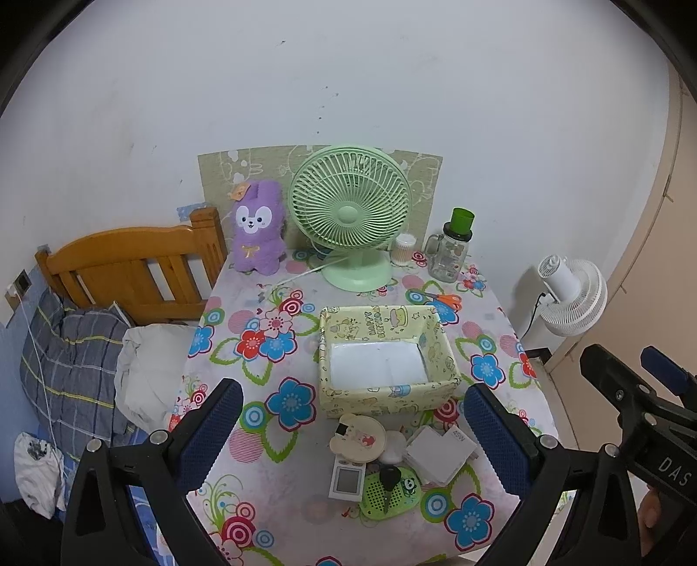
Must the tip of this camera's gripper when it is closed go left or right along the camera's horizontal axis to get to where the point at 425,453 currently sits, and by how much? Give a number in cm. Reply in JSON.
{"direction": "right", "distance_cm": 10.0}

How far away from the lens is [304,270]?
65.6 cm

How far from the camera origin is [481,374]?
0.468 m

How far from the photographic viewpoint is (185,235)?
601mm

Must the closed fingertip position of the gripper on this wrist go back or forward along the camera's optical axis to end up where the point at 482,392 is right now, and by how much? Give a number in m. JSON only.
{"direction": "back", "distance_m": 0.034}

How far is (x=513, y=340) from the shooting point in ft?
1.750

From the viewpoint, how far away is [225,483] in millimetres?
299

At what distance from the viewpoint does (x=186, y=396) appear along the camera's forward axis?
1.281ft

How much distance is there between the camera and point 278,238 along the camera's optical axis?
0.607 metres

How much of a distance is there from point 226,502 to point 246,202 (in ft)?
1.961

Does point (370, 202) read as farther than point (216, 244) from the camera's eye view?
No

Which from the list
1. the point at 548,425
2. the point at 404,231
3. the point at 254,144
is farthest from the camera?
the point at 404,231

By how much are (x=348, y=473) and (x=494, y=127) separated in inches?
31.15

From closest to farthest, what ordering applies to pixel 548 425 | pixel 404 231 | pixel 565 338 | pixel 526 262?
pixel 548 425, pixel 404 231, pixel 526 262, pixel 565 338

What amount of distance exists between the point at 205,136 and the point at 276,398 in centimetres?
59.2

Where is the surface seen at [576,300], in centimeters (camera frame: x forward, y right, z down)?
(64.9, 73.7, -1.2)

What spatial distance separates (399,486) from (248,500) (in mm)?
220

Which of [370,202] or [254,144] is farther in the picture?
[254,144]

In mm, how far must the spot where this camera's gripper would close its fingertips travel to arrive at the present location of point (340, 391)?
212

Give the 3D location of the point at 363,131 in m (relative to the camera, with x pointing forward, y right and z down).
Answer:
(0.514, 0.025, -0.390)

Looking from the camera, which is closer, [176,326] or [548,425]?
[548,425]

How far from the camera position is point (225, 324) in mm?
515

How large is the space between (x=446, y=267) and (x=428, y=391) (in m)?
0.371

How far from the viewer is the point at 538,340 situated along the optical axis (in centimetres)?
123.2

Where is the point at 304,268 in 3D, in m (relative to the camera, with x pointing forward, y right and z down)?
(0.659, -0.119, -0.089)

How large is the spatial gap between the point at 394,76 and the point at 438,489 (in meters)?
0.779

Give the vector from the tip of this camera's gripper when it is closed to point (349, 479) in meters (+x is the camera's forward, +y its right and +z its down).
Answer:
(0.177, -0.003, 0.203)
